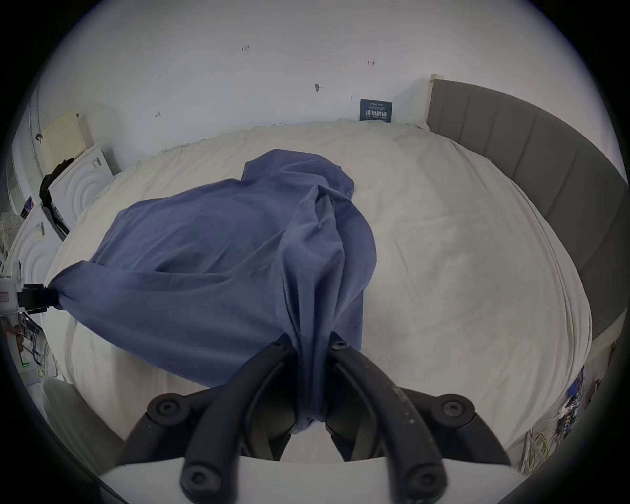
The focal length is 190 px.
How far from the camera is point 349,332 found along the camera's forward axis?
0.155 metres

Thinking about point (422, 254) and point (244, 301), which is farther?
point (422, 254)

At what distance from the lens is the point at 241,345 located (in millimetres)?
147

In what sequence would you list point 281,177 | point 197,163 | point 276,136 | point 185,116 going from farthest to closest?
point 185,116 > point 276,136 > point 197,163 > point 281,177

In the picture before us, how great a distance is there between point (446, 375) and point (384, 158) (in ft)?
1.408

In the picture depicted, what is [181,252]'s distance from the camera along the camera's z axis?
213 millimetres

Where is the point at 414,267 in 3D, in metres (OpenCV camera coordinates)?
(0.120, 0.018, 0.204)

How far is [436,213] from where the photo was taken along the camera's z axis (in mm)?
260

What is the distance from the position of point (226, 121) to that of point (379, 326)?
45.49 inches

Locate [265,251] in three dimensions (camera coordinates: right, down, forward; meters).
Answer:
(-0.056, -0.001, 0.204)

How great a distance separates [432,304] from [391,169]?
29.6 centimetres

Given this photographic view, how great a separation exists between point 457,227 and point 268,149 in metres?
0.485

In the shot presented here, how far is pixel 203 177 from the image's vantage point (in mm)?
385

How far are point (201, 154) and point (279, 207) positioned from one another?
54.9cm

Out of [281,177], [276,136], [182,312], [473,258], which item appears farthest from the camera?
[276,136]

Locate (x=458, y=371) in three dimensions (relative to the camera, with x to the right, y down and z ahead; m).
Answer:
(0.143, 0.119, 0.123)

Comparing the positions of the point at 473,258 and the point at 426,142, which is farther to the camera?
the point at 426,142

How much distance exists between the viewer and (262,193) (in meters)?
0.278

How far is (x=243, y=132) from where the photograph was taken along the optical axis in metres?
0.719

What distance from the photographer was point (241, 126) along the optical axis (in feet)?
2.697

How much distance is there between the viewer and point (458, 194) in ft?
0.953

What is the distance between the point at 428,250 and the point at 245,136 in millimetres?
772

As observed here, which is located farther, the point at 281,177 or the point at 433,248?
the point at 281,177
